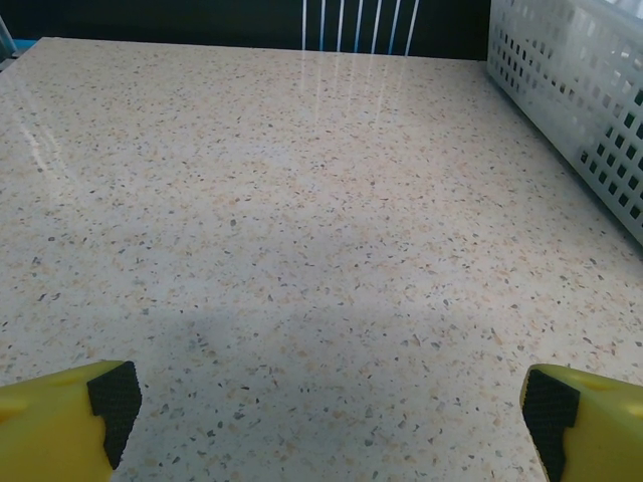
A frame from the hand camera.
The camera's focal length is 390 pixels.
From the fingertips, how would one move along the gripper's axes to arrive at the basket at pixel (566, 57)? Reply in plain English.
159 millimeters right, 64 millimeters up and 223 millimeters forward in the hand's frame.
